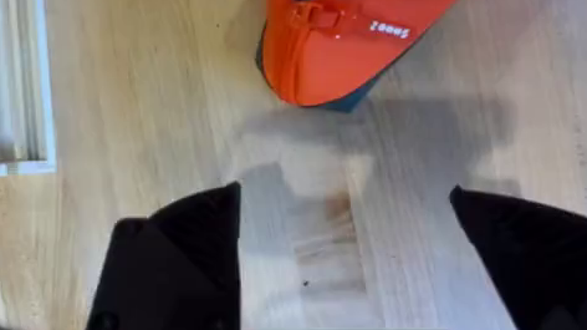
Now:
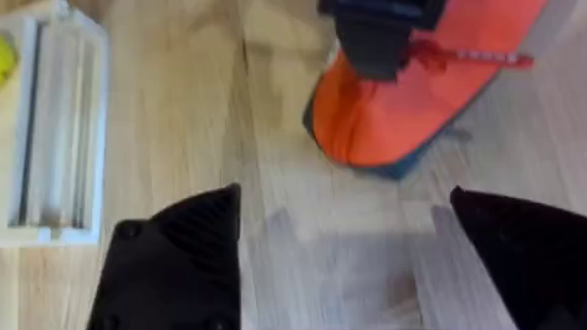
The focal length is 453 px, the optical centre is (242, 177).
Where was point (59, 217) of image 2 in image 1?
[13, 152]
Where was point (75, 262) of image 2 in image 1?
[36, 188]
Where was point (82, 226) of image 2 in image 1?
[38, 157]
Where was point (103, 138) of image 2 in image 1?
[48, 66]
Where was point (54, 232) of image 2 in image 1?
[10, 166]
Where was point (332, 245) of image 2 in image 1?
[275, 170]
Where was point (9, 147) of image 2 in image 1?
out of view
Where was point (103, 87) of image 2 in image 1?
[40, 10]
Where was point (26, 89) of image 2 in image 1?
out of view
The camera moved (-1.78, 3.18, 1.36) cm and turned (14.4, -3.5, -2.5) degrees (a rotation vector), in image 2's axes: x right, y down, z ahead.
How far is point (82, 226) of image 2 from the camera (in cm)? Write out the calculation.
In image 1: (38, 157)
Lens distortion: small
Without the rotation = (38, 157) rotated by (-14.4, 3.5, 2.5) degrees = (66, 263)
Shift in y = 263 − 226 = 37 px
Pixels from centre = 263 − 177 = 86 px
Depth = (focal length × move down − pixels from centre × move ahead) ÷ shift = (453 × 3.18 − 86 × 1.36) ÷ 37 = (1440.54 − 116.96) ÷ 37 = 1323.58 ÷ 37 = 35.8 cm
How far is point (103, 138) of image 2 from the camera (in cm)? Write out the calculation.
In image 1: (48, 66)
Lens distortion: small
Without the rotation = (48, 66) rotated by (-14.4, 3.5, 2.5) degrees = (88, 176)
Shift in y = 176 − 138 = 38 px
Pixels from centre = 176 − 177 = -1 px
Depth = (focal length × move down − pixels from centre × move ahead) ÷ shift = (453 × 3.18 − (-1) × 1.36) ÷ 38 = (1440.54 − (-1.36)) ÷ 38 = 1441.9 ÷ 38 = 37.9 cm
